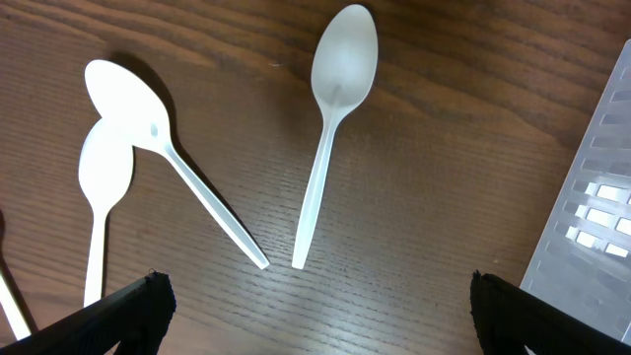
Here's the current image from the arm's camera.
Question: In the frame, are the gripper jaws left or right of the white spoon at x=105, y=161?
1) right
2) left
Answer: 1

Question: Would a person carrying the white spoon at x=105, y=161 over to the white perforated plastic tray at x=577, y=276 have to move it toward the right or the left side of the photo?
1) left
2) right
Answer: 2

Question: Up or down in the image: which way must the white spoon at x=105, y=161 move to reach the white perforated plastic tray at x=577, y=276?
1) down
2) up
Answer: 1

